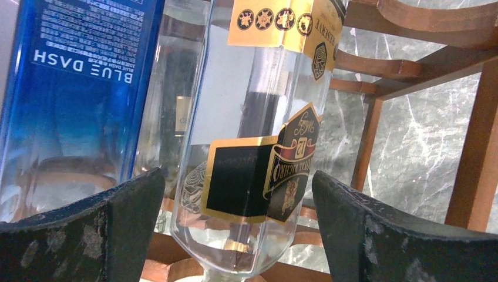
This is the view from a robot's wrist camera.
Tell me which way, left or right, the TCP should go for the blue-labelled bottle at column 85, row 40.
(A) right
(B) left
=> (B) left
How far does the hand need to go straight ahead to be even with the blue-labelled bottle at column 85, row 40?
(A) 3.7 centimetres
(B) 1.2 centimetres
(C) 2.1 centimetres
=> (A) 3.7 centimetres
